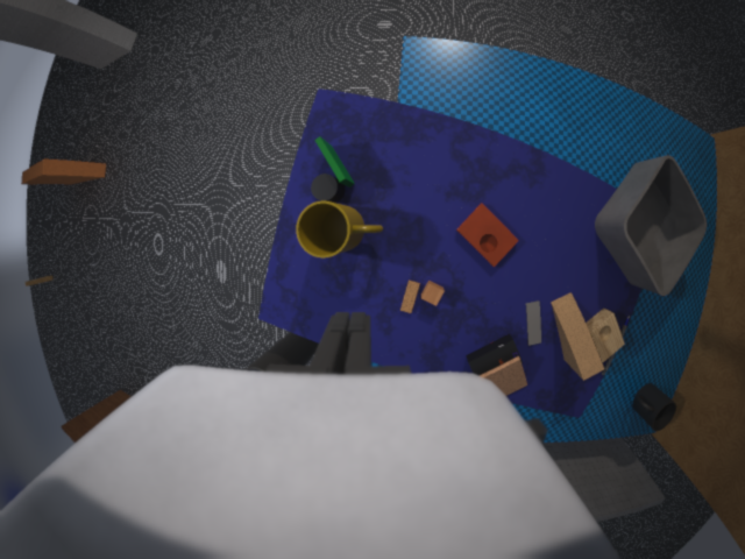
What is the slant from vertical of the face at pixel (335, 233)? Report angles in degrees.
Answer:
90
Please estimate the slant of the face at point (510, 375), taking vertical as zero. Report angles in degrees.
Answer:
65
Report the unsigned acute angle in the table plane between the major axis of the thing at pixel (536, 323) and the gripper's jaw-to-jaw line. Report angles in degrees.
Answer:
79
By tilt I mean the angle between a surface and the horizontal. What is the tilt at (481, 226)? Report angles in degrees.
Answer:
0
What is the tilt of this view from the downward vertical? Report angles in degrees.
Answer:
14
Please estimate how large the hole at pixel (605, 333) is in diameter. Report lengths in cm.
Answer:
3
